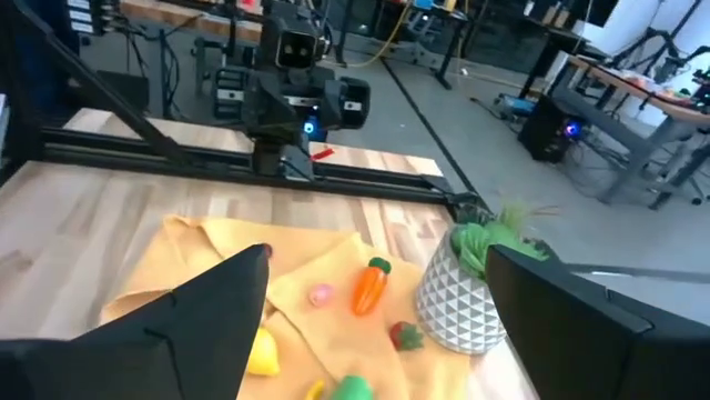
Measured from the camera, what are the coordinates of the carrot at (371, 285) along x forward, y right, z up? Please use mm.
(478, 23, -113)
Determine the vector, in mm, from the camera's origin to the lemon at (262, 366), with components along x forward, y right, z up.
(368, -93, -170)
